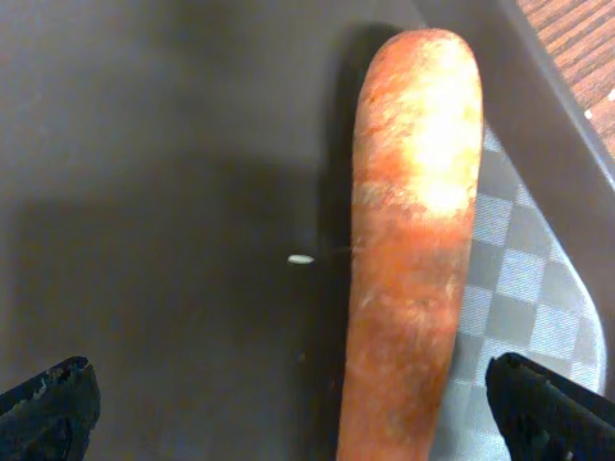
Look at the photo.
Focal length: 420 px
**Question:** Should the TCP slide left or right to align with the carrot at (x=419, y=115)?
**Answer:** right

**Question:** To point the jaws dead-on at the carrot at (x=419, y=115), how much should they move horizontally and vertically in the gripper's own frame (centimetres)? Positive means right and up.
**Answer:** [2.7, 5.6]

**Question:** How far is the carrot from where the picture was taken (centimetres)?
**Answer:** 8.4

